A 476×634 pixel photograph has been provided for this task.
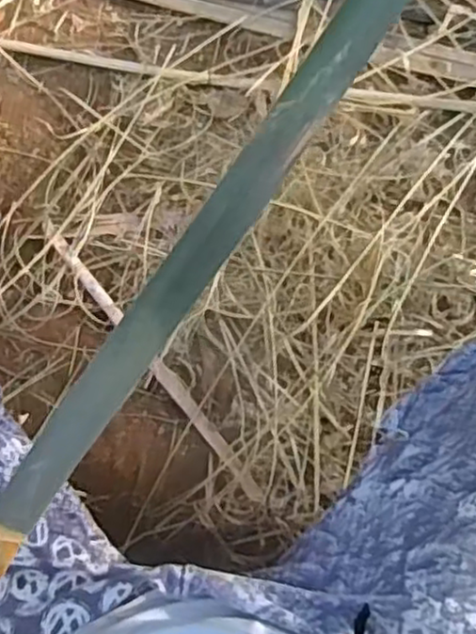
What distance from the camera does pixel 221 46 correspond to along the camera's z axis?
3.278ft

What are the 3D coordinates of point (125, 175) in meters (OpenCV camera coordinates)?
(-0.158, -0.197, 0.944)

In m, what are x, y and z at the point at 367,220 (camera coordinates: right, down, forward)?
(0.165, -0.128, 0.913)

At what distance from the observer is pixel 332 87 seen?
0.41 m

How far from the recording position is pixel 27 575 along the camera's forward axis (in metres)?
0.56

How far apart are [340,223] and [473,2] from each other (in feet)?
1.37

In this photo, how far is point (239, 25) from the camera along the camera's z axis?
1.01 meters

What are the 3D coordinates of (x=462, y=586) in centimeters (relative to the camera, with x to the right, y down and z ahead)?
(16.3, 19.7, 53.6)

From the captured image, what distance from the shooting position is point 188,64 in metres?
0.99

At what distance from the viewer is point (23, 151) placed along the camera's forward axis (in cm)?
95.7

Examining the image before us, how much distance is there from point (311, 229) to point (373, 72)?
0.27 m

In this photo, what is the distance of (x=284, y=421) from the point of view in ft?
2.81

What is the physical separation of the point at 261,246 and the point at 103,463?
34.0 centimetres

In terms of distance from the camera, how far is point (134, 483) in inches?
33.44

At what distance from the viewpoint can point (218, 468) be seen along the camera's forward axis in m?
0.84
